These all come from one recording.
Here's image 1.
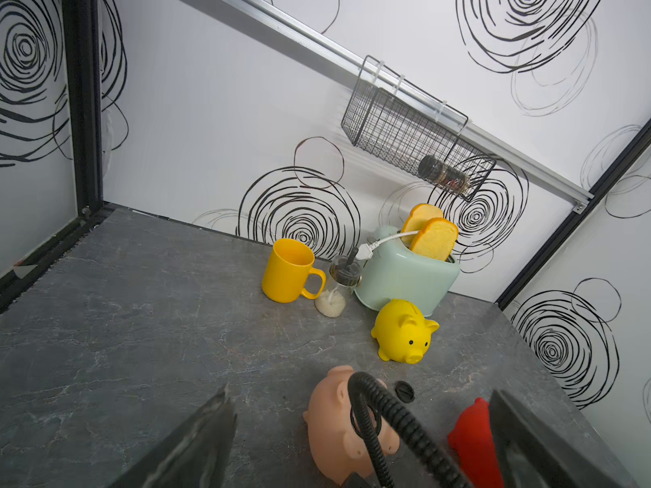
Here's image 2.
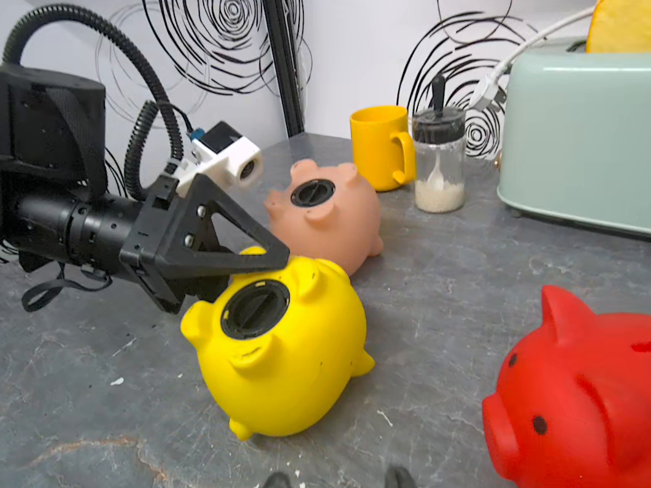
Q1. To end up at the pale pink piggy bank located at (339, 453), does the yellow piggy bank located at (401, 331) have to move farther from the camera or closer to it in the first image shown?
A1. Closer

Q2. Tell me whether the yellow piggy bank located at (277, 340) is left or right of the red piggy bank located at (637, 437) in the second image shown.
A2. Left

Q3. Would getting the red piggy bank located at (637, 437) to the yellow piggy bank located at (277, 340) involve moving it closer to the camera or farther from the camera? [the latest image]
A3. Farther

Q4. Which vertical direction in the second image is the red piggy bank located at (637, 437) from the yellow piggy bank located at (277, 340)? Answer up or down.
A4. Down

